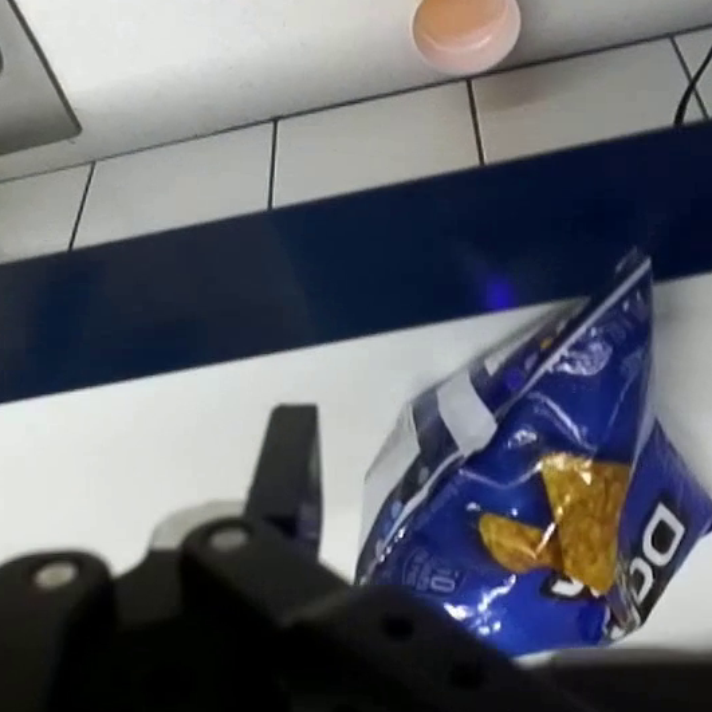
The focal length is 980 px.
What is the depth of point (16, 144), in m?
1.024
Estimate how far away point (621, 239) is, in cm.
30.6
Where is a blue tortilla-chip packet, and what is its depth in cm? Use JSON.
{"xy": [542, 510], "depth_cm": 26.5}
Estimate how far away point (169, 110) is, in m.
1.004
